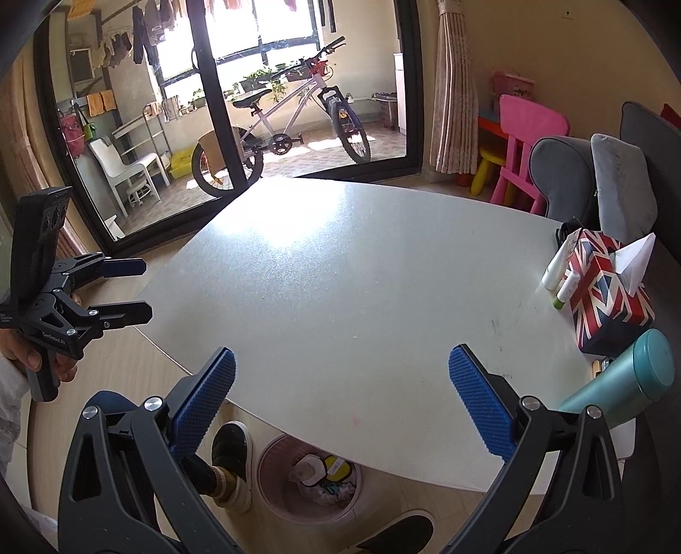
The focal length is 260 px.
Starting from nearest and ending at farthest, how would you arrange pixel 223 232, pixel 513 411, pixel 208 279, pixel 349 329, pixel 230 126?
pixel 513 411 < pixel 349 329 < pixel 208 279 < pixel 223 232 < pixel 230 126

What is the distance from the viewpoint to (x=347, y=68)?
215.8 centimetres

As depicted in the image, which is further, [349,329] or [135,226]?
[135,226]

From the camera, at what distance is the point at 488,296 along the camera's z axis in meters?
0.341

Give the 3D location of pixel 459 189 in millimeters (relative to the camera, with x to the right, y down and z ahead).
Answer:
(743, -551, 1460)

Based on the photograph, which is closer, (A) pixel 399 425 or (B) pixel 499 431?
(B) pixel 499 431

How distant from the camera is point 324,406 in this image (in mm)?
269

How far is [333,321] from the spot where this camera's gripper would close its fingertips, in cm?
22.1

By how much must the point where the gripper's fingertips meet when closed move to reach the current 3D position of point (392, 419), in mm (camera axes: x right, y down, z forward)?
(55, 115, 119)

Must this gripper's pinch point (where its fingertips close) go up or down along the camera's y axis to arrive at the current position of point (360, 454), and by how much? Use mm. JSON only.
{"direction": "down", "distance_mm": 145}

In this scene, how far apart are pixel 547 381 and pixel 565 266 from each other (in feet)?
0.575

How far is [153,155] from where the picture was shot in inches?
80.85

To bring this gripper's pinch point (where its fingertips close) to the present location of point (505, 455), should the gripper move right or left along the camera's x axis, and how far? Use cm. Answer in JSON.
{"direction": "right", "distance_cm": 5.1}

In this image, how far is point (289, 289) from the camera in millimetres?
399

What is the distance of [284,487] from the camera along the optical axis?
473 millimetres

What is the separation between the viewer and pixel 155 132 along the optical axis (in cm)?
211.1

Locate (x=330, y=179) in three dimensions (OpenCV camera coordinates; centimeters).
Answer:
(-6.7, -62.6, 159.3)

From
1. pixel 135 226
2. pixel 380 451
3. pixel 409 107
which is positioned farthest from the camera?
pixel 135 226

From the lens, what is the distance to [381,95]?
7.396 ft

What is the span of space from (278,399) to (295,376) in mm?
37

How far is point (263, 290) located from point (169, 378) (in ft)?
2.496

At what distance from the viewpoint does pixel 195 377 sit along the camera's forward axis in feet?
0.273

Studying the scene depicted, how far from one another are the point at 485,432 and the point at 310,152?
247.3 centimetres

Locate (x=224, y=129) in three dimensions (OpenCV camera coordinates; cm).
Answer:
(-63.0, -80.7, 116.7)

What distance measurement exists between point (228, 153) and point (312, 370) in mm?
1400

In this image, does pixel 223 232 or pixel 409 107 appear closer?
pixel 223 232

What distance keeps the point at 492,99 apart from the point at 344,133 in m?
0.997
